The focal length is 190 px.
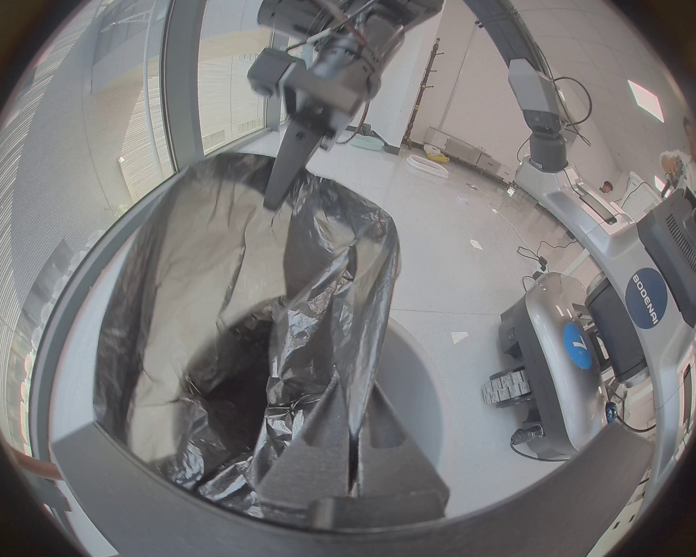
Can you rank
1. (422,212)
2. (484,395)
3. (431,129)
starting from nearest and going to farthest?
(484,395), (422,212), (431,129)

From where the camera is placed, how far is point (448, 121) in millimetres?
2223

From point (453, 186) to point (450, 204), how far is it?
0.58 metres

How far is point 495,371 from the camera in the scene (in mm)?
416

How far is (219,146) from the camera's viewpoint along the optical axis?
3.293 ft

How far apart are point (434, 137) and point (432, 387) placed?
3.54 m

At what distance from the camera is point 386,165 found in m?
1.45

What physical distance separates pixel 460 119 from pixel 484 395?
3632mm

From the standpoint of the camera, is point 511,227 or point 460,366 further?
point 511,227

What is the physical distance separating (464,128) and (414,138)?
878mm

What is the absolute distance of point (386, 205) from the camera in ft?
3.04

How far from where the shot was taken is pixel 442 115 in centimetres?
217.3

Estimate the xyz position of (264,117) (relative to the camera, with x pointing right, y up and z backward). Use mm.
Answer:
(-877, 1670, -1489)

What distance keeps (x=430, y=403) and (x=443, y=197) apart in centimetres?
142.5

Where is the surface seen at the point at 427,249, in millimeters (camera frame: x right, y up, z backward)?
(323, 114, -729)

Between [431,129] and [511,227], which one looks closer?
[511,227]

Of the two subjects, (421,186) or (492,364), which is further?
(421,186)

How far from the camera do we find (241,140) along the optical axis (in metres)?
1.19

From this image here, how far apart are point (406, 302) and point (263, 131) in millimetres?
2063

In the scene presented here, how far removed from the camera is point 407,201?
1024 mm

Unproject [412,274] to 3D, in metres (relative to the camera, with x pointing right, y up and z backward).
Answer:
(0.219, 0.010, -0.626)

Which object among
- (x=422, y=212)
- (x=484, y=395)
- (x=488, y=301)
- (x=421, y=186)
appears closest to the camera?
(x=484, y=395)

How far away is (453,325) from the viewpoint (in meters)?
0.51
